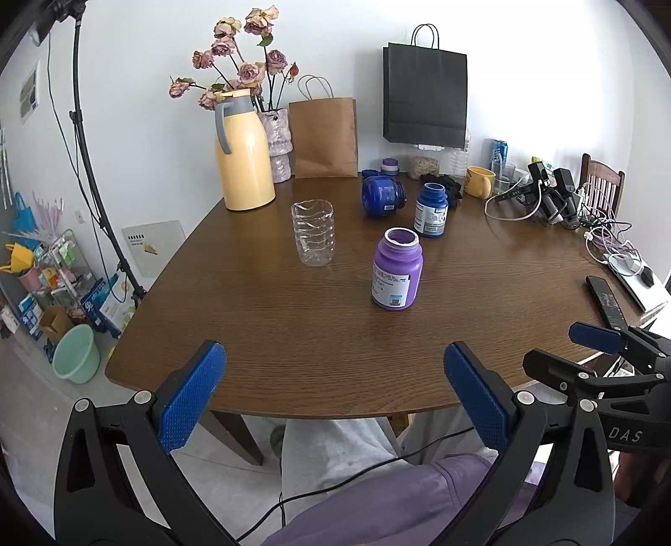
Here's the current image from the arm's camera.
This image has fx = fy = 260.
For this image, determine the depth of pixel (520, 206).
It's roughly 62cm from the lens.

For this image, determine the depth of the dark blue jar at (382, 196).
It's roughly 51cm from the lens.

For this image, determine the depth of the open purple jar at (395, 269).
It's roughly 29cm from the lens.

